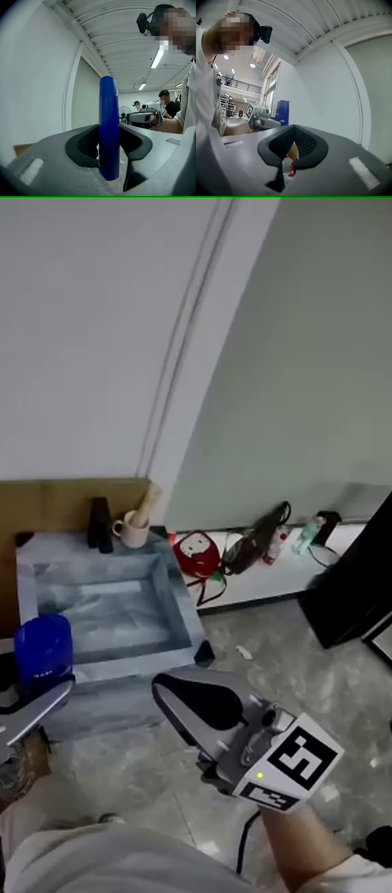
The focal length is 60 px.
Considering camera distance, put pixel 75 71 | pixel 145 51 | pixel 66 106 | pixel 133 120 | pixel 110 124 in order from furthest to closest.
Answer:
pixel 145 51 > pixel 75 71 > pixel 66 106 > pixel 133 120 > pixel 110 124

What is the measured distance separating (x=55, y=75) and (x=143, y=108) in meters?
0.89

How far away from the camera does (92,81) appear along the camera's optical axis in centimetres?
176.1

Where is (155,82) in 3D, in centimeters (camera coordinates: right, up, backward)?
(361.1, 100.6, -257.2)

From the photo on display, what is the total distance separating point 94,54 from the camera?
131.1 centimetres

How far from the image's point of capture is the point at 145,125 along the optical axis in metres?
0.16

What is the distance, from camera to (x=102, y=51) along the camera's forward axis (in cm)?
139.5

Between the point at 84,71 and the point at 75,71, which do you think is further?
the point at 84,71

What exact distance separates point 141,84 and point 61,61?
11.510 ft

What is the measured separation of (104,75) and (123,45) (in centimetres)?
125.6

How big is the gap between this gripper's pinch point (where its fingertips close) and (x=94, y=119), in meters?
1.76

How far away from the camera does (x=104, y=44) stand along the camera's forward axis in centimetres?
115.6

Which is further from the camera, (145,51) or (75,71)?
(145,51)

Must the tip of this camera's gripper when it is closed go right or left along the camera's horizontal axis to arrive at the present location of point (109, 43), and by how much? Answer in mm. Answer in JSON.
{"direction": "right", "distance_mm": 230}

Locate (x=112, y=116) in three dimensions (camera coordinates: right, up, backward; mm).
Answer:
(19, -25, -76)

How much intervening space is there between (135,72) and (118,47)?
148.7 centimetres

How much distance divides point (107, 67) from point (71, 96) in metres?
1.92

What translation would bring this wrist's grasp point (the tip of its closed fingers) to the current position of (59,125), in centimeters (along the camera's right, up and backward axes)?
(-49.3, -27.8, -49.9)

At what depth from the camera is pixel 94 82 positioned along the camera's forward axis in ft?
6.18

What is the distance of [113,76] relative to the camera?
2678mm

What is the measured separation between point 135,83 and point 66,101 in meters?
3.81

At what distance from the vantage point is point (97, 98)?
6.640 ft

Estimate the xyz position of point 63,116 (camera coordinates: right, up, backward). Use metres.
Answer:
(-0.426, -0.225, -0.668)

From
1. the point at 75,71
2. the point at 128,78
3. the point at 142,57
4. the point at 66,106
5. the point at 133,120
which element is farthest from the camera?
the point at 128,78

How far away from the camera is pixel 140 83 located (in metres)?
3.10

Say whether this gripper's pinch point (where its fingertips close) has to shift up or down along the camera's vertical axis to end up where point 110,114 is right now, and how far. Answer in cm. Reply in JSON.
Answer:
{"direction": "up", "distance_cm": 2.9}

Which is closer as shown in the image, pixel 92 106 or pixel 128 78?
pixel 92 106
